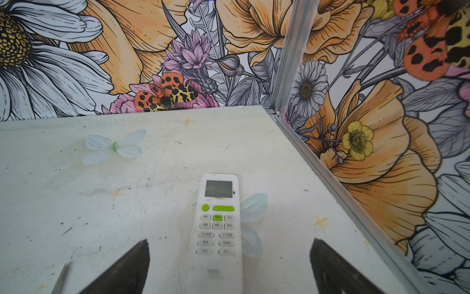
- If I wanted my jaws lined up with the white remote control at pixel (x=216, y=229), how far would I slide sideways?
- 1.5 centimeters to the left.
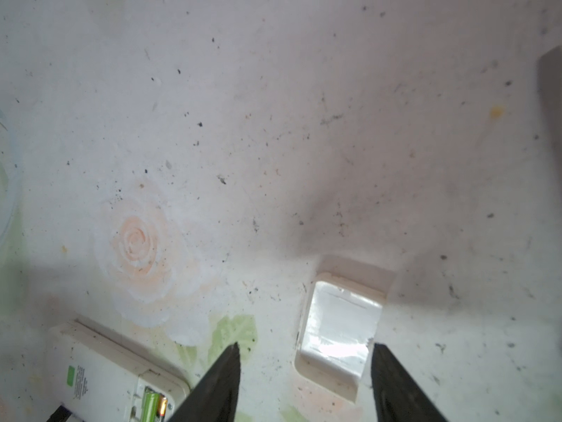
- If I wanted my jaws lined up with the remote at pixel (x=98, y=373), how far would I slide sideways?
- 18.3 centimeters to the left.
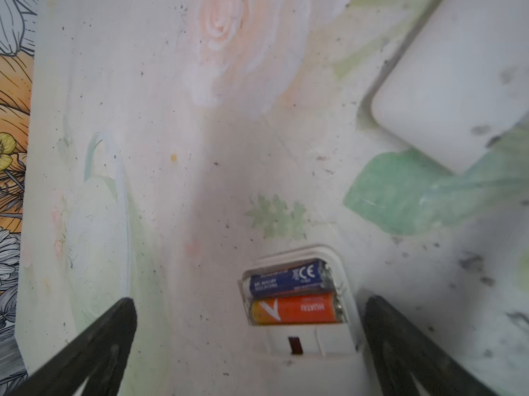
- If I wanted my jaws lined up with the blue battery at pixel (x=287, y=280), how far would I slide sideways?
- 1.8 centimeters to the right.
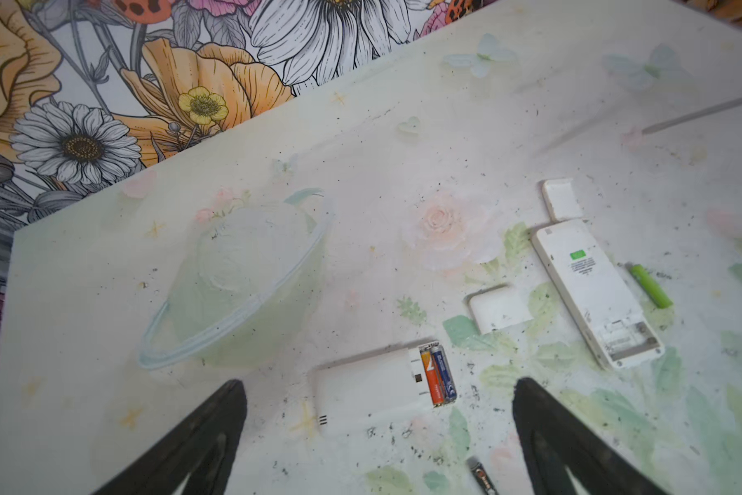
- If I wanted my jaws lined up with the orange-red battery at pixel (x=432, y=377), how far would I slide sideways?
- 5.0 centimeters to the right.
